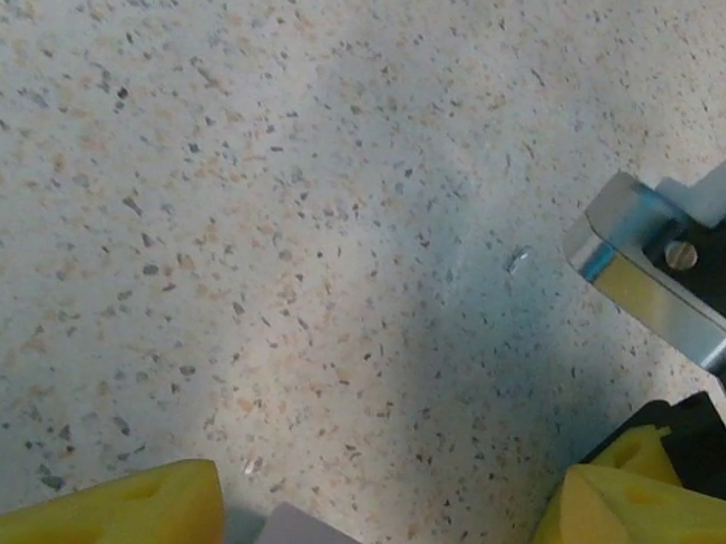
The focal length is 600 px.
> What distance separates the spot at pixel (122, 308) from the camera? Round it.
13 cm
> I want to know how far the spot at pixel (277, 350) is from the spot at pixel (122, 308). Round it.
4 cm
> Does the spot at pixel (689, 101) appear closer to the camera than the spot at pixel (87, 280) in this picture?
no
